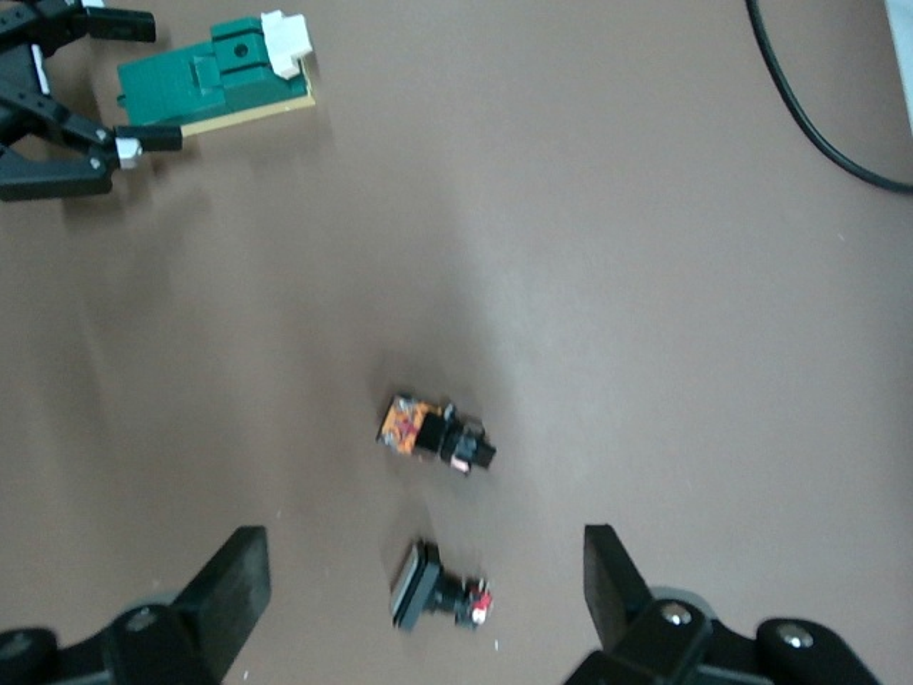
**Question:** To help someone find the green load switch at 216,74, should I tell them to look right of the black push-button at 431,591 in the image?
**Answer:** no

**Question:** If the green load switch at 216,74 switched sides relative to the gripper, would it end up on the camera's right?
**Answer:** yes

